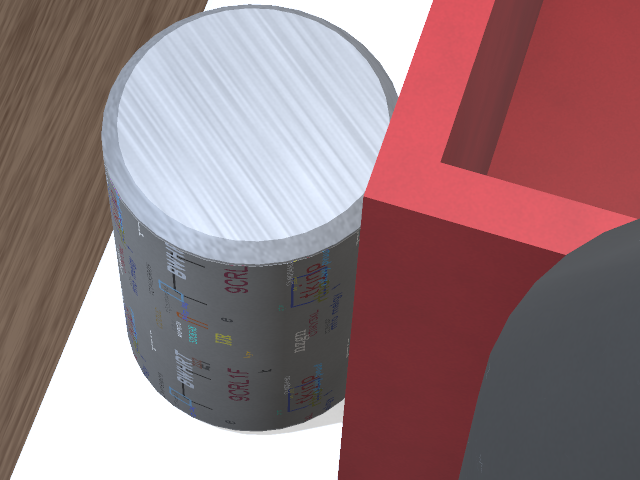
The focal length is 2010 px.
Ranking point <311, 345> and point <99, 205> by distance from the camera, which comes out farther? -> point <99, 205>
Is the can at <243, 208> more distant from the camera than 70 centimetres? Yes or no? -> No
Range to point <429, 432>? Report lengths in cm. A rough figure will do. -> 50
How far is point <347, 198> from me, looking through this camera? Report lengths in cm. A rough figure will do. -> 48
